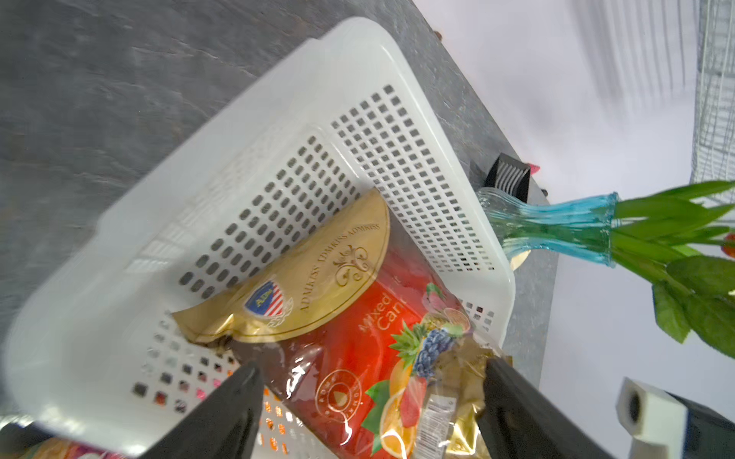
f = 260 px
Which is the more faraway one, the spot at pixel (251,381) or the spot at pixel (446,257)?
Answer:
The spot at pixel (446,257)
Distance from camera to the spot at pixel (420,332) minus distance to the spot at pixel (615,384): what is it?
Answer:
-41.3 centimeters
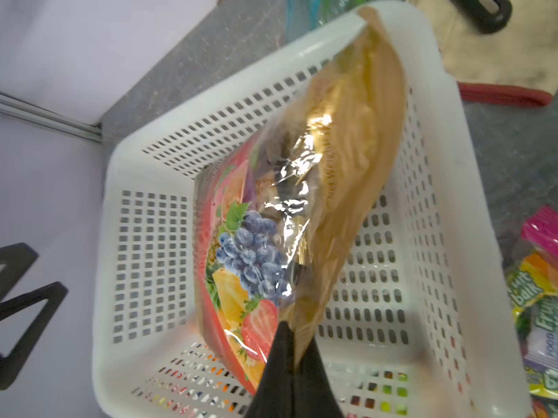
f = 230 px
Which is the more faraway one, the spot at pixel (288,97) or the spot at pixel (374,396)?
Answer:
The spot at pixel (288,97)
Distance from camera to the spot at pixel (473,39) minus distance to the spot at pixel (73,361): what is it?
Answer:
-30.9 centimeters
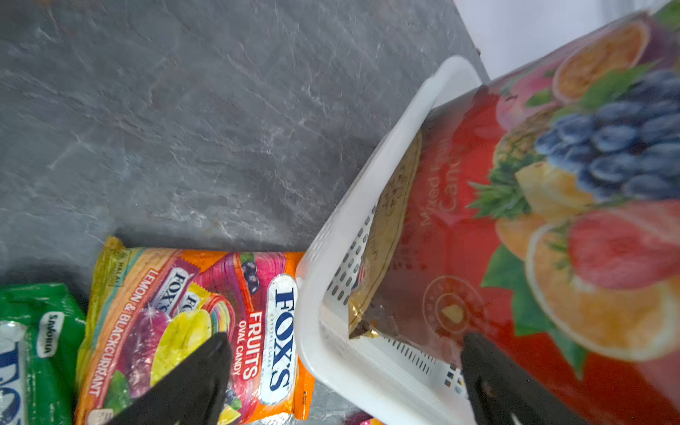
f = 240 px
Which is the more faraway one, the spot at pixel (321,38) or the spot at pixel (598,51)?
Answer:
The spot at pixel (321,38)
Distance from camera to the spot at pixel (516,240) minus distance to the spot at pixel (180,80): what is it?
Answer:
-6.8 centimeters
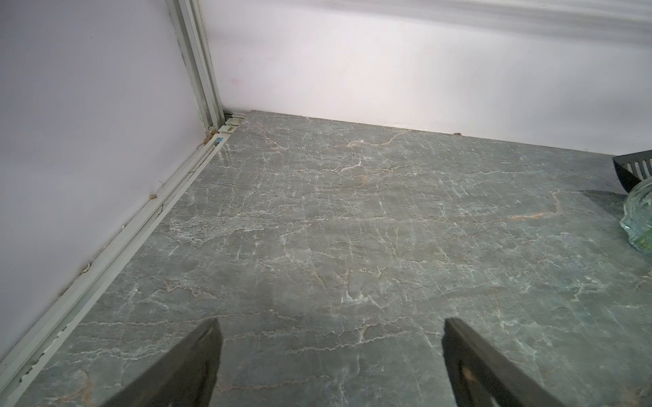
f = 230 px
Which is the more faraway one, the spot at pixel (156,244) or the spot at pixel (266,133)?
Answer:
The spot at pixel (266,133)
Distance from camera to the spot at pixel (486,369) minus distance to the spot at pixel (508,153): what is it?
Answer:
-32.5 centimeters
